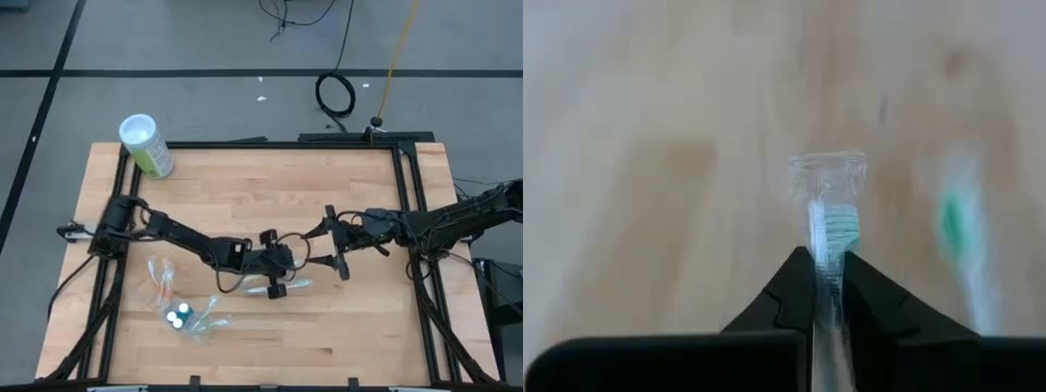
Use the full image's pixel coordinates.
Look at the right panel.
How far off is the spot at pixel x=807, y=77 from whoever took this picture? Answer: Approximately 0.186 m.
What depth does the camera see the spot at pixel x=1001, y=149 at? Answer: The camera is 0.152 m from the spot at pixel x=1001, y=149.
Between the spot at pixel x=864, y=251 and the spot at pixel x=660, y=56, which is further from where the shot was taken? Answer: It would be the spot at pixel x=660, y=56.
